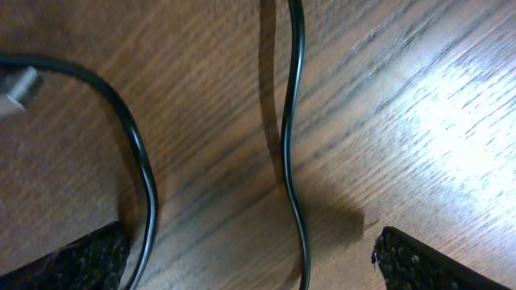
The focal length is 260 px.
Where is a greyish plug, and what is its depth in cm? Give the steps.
Pixel: (15, 84)
Edge pixels: (21, 68), (21, 110)
Size in pixels = 110 − 68 = 42 px
Physical size ≈ 1.3 cm
Distance from the camera = focal length × physical size ÷ size in pixels = 260 × 1.3 ÷ 42 = 8.0 cm
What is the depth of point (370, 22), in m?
0.080
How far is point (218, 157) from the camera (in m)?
0.091
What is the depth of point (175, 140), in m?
0.088
